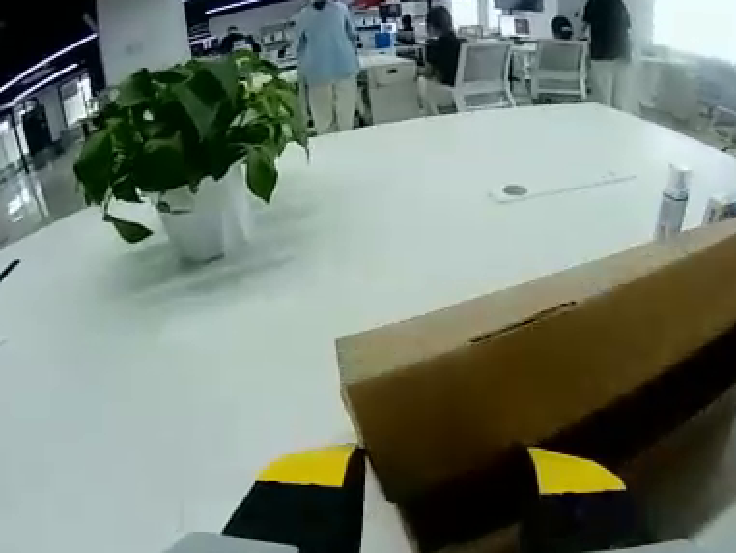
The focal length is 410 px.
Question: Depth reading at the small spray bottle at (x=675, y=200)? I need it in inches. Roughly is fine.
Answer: 15

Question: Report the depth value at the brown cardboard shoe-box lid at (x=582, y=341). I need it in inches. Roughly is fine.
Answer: 5

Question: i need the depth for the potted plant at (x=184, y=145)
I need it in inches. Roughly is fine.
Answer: 17

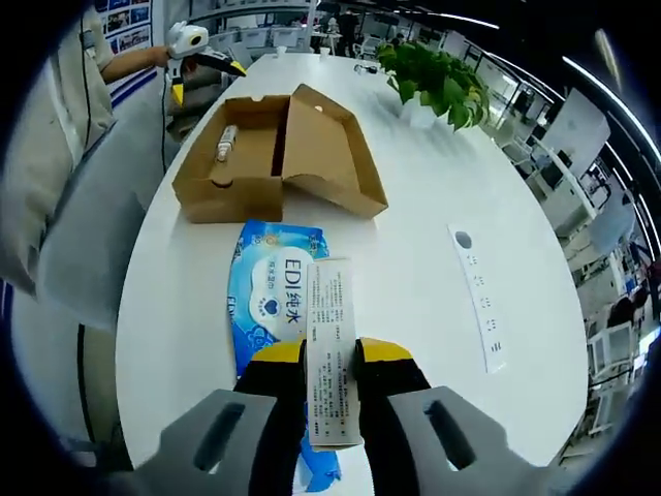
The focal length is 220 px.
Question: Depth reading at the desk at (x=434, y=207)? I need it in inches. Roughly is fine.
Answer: 16

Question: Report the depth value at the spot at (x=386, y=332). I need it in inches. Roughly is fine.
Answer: 10

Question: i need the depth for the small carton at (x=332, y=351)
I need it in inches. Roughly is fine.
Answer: 4

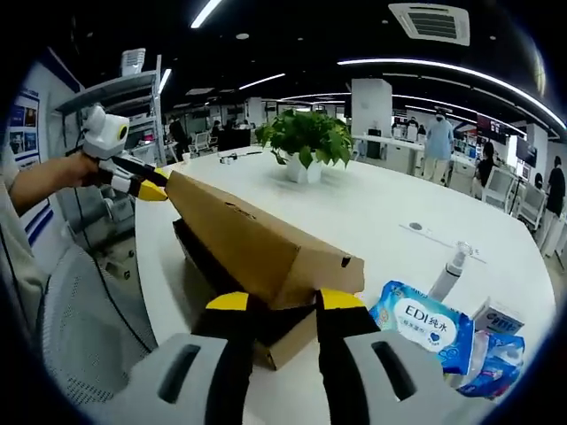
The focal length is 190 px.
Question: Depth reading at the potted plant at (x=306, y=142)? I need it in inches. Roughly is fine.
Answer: 24

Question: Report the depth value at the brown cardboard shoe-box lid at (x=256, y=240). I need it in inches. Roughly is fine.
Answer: 4

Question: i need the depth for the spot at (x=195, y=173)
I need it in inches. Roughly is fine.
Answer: 38

